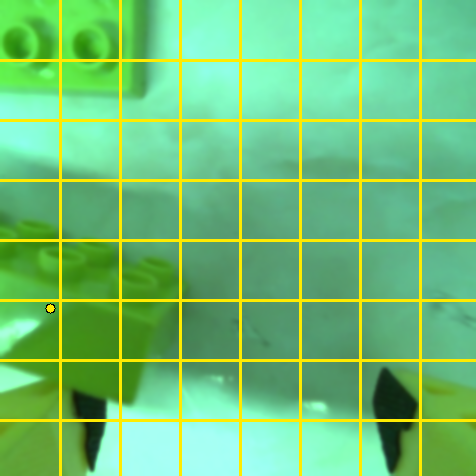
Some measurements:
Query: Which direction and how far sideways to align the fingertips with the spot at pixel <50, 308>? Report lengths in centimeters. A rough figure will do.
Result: Left: 4 centimeters.
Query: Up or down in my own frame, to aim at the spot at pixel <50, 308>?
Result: Up.
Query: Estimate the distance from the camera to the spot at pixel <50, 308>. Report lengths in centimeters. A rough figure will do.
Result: 7 centimeters.
